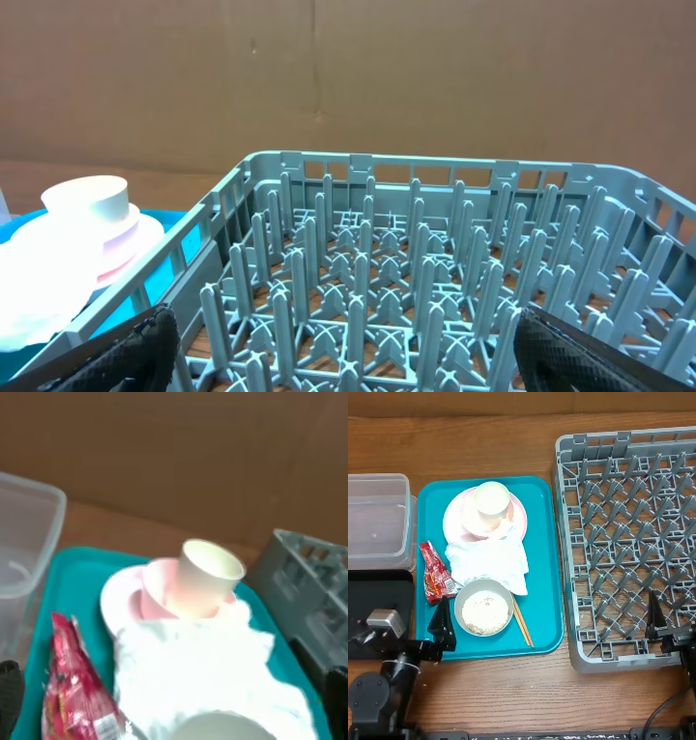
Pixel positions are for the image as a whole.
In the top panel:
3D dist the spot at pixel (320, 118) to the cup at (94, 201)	34.3 cm.
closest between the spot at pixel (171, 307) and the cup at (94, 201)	The spot at pixel (171, 307).
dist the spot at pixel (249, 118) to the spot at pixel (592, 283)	53.8 cm.
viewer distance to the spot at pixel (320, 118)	58.9 cm.
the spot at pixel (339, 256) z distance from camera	38.6 cm.
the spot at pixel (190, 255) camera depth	34.7 cm.
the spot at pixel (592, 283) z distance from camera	36.0 cm.
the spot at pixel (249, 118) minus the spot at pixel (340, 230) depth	14.1 cm.
